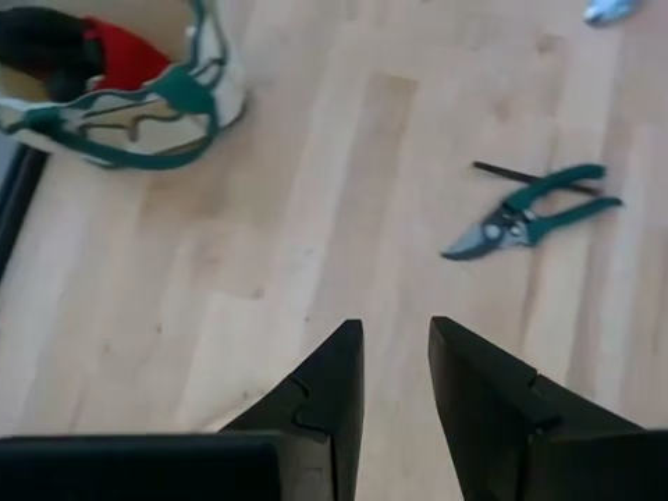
Could you estimate how far the spot at [297, 331] is from the camera? In millimeters, please.
411
Tell me if the spot at [432, 210] is beyond 200 mm from the camera.
yes
From this vantage point, how far off is the spot at [46, 256]? In millimeters, please.
447
